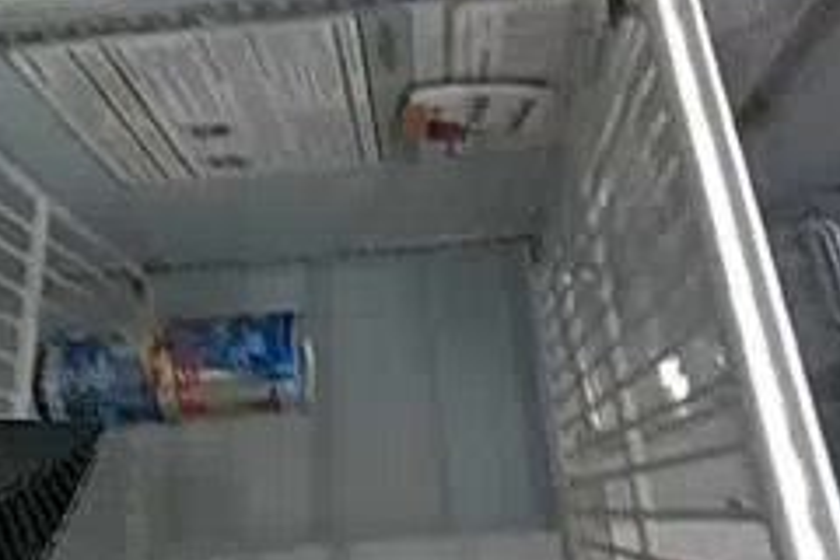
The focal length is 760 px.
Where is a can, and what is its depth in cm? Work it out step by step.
Location: (232, 372)
Opposite edges: (154, 370), (308, 360)
Size in the image = √((308 − 154)² + (370 − 360)²) = 154 px
Real size ≈ 7.4 cm
Distance from the camera = focal length × real size ÷ size in the image = 760 × 7.4 ÷ 154 = 36.5 cm
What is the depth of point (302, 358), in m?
0.373
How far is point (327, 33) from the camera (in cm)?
30.0
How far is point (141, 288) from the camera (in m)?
0.535
